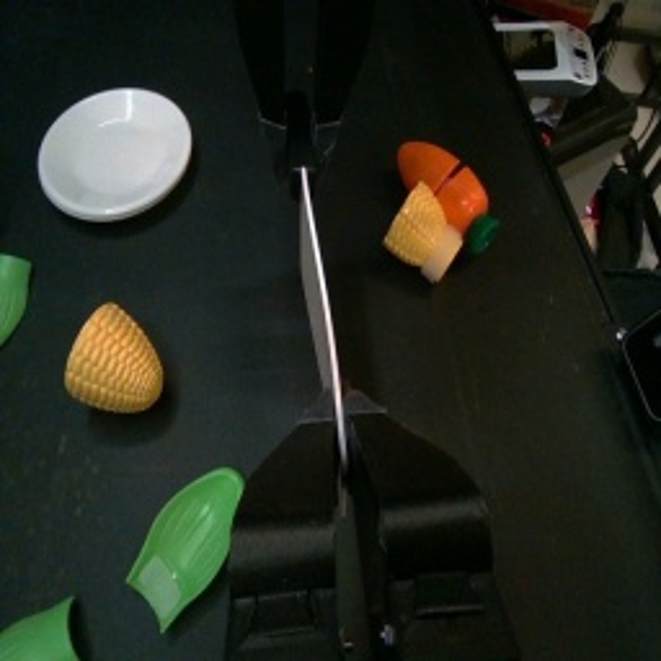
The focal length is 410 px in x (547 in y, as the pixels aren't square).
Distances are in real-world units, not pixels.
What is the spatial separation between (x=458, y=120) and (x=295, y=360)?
0.246 m

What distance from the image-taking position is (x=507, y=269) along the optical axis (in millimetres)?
309

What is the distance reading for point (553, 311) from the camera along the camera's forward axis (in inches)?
11.66

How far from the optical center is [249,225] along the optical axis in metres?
0.307

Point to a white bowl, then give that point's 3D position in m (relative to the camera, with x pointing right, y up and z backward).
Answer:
[117, 148], at (-0.172, 0.112, -0.323)

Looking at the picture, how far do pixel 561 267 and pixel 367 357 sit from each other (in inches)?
6.70

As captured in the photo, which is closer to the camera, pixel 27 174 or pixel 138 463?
pixel 138 463

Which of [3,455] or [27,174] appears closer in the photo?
[3,455]

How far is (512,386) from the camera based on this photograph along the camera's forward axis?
10.52 inches

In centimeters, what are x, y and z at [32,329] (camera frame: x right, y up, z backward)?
(-19.5, 0.2, -26.1)

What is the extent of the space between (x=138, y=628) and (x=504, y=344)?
0.253 meters

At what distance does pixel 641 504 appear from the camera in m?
0.241

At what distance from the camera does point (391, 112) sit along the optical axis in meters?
0.374

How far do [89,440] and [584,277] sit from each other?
1.167 feet

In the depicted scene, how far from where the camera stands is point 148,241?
29.5 centimetres

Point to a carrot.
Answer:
[445,184]

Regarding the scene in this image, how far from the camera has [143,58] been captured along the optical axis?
38.2 cm

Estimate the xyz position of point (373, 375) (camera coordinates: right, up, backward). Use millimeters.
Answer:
(27, -21, -264)
